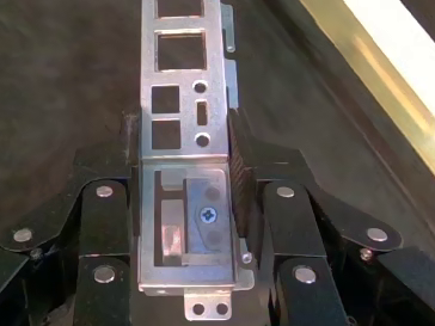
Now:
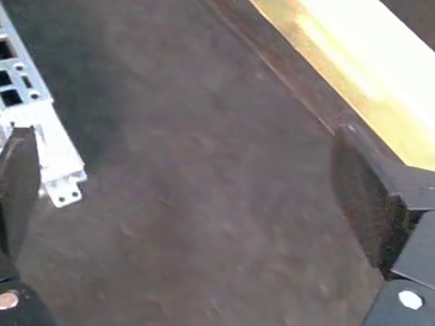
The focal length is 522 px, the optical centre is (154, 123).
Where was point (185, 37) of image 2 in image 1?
[242, 44]
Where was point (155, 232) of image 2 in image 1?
hidden
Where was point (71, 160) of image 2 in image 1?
hidden
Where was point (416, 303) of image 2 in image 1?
on the gripper
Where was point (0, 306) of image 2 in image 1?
on the gripper
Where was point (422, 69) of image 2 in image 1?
out of view
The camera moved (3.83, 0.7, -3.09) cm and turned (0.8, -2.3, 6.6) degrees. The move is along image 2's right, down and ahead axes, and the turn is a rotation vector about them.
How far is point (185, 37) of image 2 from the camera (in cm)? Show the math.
Match in image 1: (242, 44)
Lens distortion: small
With the camera's turn undone = (242, 44) rotated by (-0.8, 2.3, -6.6) degrees = (254, 40)
Disparity in x = 254 − 185 = 69 px
Pixels from centre = 254 − 154 = 100 px
Depth = (focal length × move right − pixels from centre × move ahead) ÷ disparity = (522 × 3.83 − 100 × (-3.09)) ÷ 69 = (1999.26 − (-309)) ÷ 69 = 2308.26 ÷ 69 = 33.5 cm
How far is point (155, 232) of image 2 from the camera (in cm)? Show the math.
Match in image 1: hidden, so can't triangulate
Depth by eye ≈ 25.3 cm
